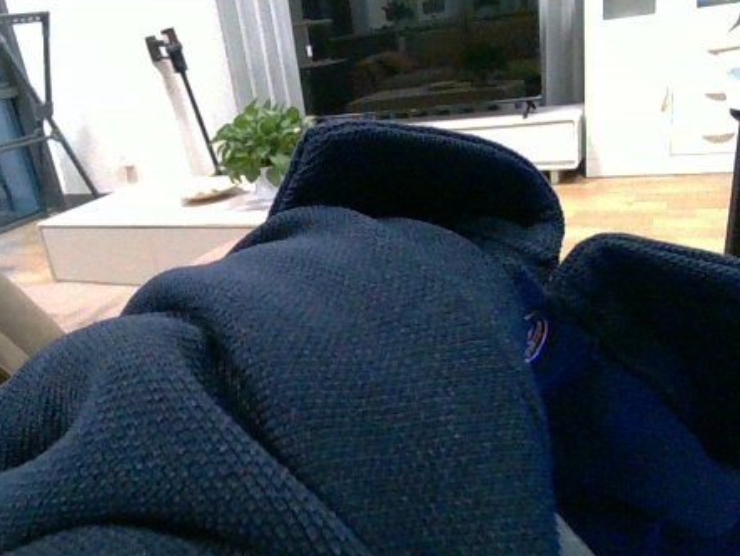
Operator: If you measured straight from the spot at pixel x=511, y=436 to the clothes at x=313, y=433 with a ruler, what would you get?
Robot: 0.020m
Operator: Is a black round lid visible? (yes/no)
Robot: no
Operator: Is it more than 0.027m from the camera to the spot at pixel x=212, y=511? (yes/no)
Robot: yes
